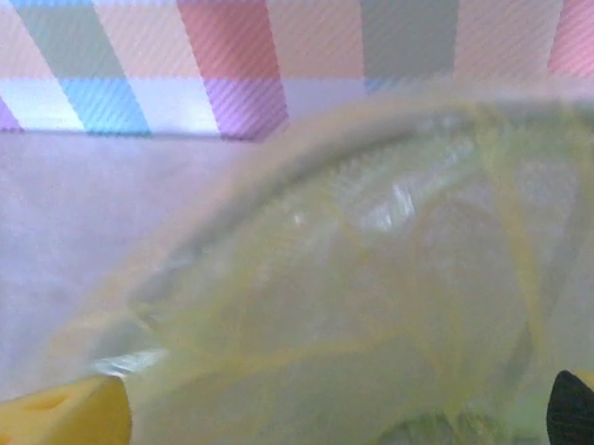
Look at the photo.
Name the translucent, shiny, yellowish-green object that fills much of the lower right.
A crinkled plastic bag or plastic film
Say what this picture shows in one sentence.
A close, blurry view of a translucent yellowish-green plastic-like object on a pale surface, with a colorful patterned material behind it.
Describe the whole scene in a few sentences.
A blurry, crinkled translucent sheet or bag with a yellow-green tint fills much of the lower right of the view, resting over a pale surface. Along the top is a material with a colorful striped or checked pattern in pink, red, grey-green and white. A yellow piece pokes in at the bottom left corner and a black one at the bottom right edge.
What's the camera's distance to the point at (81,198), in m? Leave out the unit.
0.578
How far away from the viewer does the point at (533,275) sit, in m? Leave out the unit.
0.230
